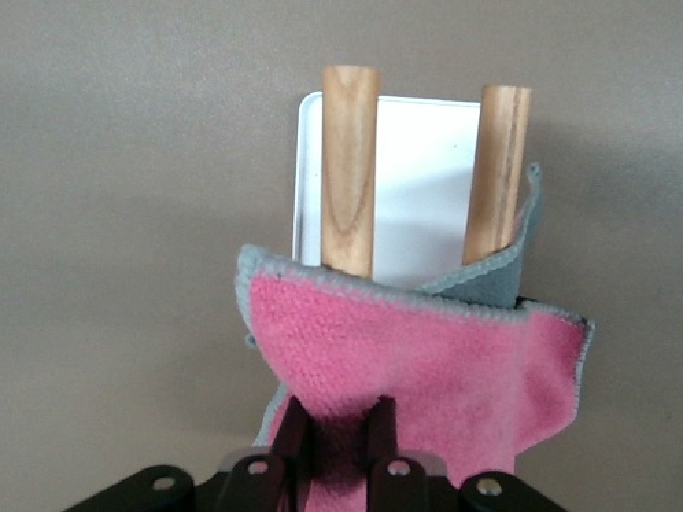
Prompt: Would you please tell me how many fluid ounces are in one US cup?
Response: 8 US fluid ounces

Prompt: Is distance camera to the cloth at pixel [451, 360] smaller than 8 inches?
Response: Yes.

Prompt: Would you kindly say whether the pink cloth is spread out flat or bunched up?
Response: The pink cloth is bunched up and folded.

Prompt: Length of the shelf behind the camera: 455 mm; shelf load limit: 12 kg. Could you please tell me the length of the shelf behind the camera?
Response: 455 mm

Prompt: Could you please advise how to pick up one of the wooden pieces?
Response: Grip its exposed end and lift gently.

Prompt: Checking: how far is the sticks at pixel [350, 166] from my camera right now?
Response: Looking through the camera, the sticks at pixel [350, 166] are about 5.3 inches away.

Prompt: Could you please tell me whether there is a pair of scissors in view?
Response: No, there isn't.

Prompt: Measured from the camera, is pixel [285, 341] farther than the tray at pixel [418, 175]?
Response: No.

